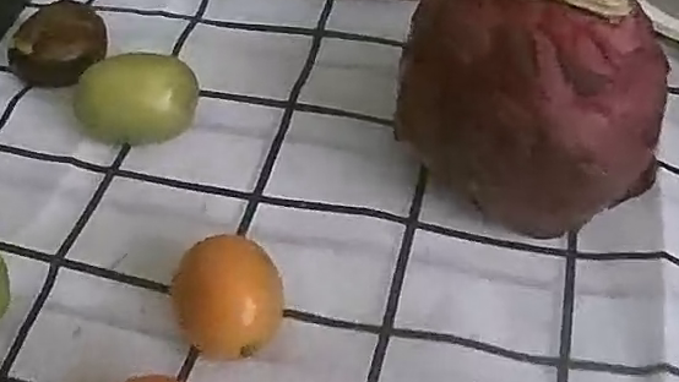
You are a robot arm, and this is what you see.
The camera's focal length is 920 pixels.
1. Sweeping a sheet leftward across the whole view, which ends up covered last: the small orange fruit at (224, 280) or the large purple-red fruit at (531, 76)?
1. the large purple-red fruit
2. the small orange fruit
2.
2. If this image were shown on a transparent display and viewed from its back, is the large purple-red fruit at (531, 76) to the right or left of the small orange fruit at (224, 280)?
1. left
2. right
1.
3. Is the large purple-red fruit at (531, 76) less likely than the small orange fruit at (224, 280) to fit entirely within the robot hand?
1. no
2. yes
2.
